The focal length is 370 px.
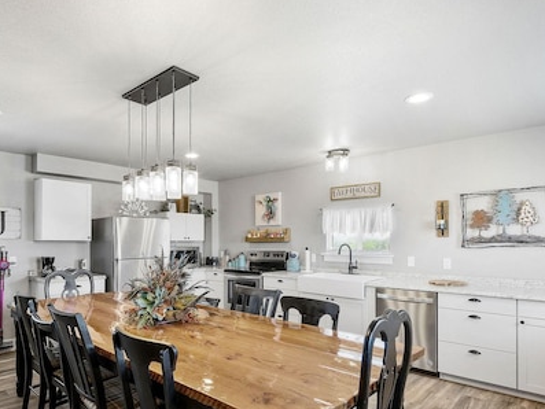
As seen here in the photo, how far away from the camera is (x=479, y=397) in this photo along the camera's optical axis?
320 cm

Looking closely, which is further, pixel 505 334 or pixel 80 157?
pixel 80 157

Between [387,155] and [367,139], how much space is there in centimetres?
76

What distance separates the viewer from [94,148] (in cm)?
418

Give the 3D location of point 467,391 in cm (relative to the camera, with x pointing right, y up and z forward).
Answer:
(170, -166, 331)

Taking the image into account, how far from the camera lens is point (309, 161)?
513cm

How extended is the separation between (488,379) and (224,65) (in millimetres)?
3397

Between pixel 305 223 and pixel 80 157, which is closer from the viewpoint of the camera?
pixel 80 157

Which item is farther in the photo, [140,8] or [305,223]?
[305,223]

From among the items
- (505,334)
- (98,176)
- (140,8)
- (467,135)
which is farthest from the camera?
(98,176)

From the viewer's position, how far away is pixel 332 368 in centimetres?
154

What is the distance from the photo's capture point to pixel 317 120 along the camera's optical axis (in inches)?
133

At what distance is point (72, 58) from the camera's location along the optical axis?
2.11 m

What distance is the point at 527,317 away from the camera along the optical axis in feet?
10.4

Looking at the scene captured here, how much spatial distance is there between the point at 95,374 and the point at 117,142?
280 cm

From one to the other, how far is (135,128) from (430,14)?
8.47 feet

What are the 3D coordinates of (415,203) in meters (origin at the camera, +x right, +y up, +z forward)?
(1.62, -0.01, 4.44)

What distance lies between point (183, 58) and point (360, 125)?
76.2 inches

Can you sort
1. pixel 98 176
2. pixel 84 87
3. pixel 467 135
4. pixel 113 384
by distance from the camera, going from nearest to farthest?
1. pixel 113 384
2. pixel 84 87
3. pixel 467 135
4. pixel 98 176

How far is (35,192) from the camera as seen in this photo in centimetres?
437

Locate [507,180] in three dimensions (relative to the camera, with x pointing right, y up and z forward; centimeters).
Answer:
(228, 22, 388)

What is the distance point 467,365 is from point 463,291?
0.67 metres

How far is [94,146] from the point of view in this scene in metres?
4.06
